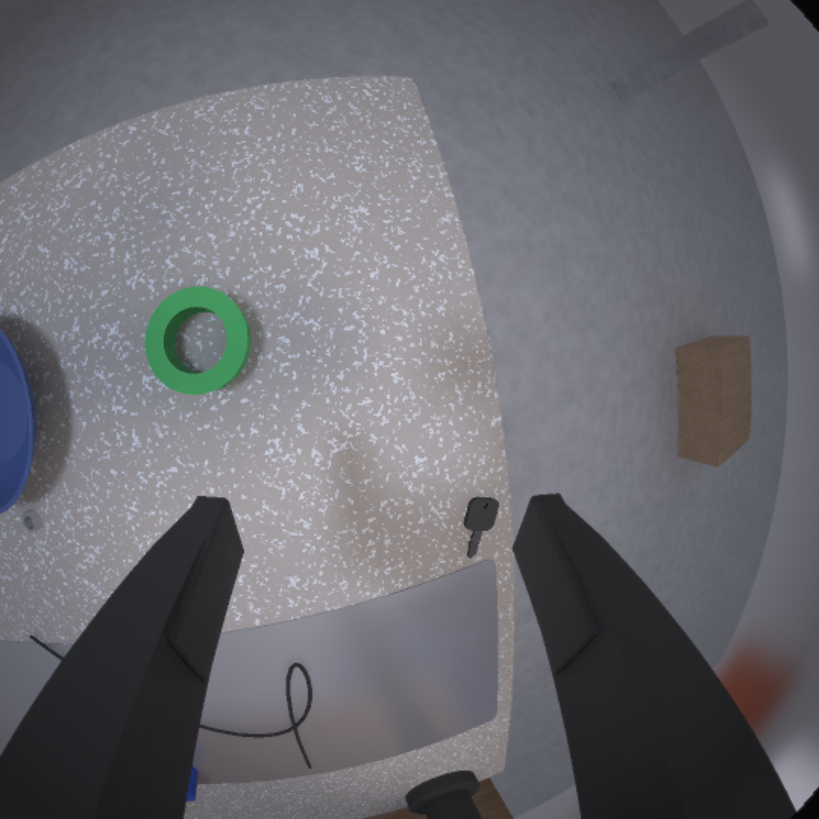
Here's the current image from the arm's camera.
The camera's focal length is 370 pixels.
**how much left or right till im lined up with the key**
right: 0.071 metres

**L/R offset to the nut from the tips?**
left: 0.218 metres

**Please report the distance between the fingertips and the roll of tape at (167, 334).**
0.143 metres

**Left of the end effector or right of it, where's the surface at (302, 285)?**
left

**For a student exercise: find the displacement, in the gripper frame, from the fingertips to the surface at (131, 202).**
left: 0.136 metres, up: 0.091 metres, forward: 0.137 metres

